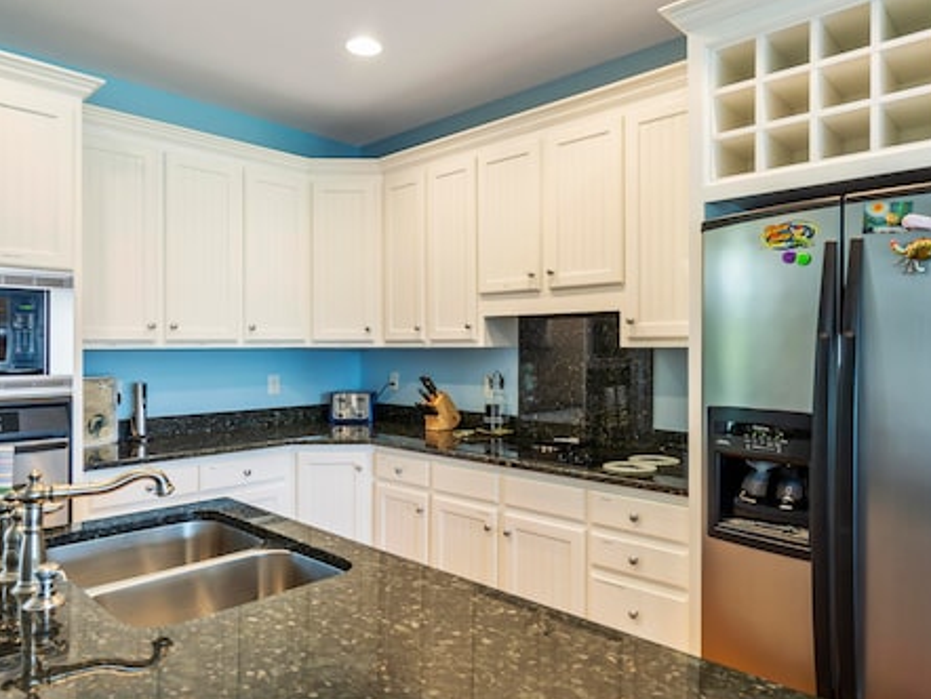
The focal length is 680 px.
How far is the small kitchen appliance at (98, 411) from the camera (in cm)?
324.4
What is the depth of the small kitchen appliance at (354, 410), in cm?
410.2
